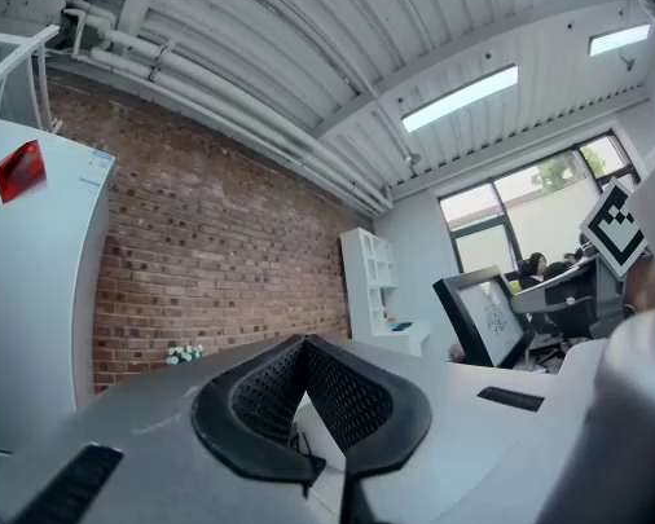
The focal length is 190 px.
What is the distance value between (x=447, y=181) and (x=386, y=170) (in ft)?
3.174

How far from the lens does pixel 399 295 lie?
9.283 ft

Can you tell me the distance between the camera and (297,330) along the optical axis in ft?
5.078

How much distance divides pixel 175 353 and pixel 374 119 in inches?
98.51

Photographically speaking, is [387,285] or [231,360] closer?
[231,360]

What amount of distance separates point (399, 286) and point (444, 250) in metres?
0.816

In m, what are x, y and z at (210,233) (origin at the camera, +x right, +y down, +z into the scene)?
(-0.747, -0.173, 1.110)

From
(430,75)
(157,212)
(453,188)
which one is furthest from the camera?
(453,188)

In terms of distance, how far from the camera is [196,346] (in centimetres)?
92.2

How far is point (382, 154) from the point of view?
229.7 cm

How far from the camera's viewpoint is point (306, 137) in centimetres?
146.6

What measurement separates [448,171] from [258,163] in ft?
8.719

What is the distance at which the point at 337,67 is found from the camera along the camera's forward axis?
3.842 feet

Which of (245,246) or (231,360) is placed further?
(245,246)

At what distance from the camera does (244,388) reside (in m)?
0.064

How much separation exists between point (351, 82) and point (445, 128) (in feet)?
4.383

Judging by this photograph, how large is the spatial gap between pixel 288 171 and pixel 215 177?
84.0 cm

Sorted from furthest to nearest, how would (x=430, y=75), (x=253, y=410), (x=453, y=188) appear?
(x=453, y=188) → (x=430, y=75) → (x=253, y=410)

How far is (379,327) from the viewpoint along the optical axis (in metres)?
2.054

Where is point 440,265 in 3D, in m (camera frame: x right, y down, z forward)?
(1.569, 0.076, 2.601)

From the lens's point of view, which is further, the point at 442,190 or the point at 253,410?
the point at 442,190

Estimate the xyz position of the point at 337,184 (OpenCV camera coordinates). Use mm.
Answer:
(133, -938, 2274)

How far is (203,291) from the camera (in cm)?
102.2
